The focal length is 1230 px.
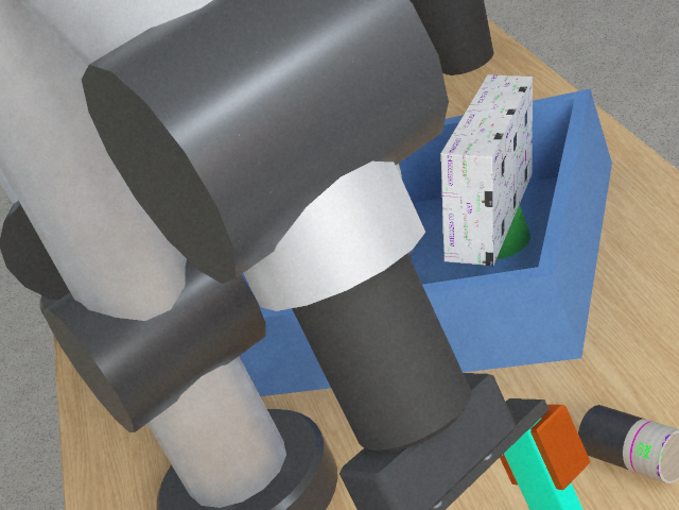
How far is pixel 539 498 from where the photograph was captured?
1.827ft

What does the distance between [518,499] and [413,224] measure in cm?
35.4

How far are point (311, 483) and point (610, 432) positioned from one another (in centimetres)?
20.1

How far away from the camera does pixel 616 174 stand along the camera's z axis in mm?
1048

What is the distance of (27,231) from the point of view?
42.78 inches

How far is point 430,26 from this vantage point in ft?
4.263

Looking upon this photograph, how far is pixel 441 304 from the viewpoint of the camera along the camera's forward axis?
0.871 m

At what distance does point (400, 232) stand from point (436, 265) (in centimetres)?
56.6

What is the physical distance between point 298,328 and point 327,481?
0.132m

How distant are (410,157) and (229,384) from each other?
1.247 ft

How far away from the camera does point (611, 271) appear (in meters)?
0.938

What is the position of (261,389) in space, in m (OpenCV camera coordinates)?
(-0.061, 0.106, 0.970)

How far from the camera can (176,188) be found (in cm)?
44.9

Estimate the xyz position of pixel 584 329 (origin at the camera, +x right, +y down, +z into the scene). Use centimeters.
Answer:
(17.7, 5.4, 88.6)

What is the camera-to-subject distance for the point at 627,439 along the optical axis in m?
0.742

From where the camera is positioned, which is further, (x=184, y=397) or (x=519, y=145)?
(x=519, y=145)

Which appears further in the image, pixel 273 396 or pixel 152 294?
pixel 273 396

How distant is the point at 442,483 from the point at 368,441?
0.117 feet

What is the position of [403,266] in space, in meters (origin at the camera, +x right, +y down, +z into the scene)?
(0.025, 0.004, 0.484)

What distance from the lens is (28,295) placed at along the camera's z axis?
2829 millimetres

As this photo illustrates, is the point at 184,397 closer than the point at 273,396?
Yes
